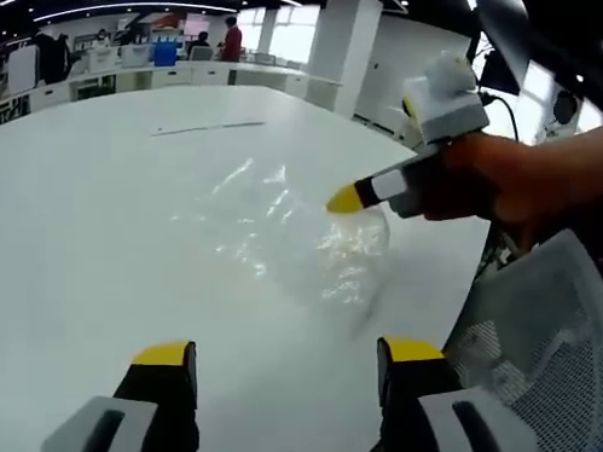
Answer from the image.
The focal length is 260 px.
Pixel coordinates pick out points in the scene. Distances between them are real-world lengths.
The Euclidean distance from the spot at pixel 451,123 to the spot at pixel 446,156 measures 1.1 inches.
The Euclidean distance from the spot at pixel 138,340 to the spot at pixel 202,53 measures 174.2 inches.
The Euclidean distance from the spot at pixel 126,218 to the spot at pixel 316,214 measures 9.5 inches.
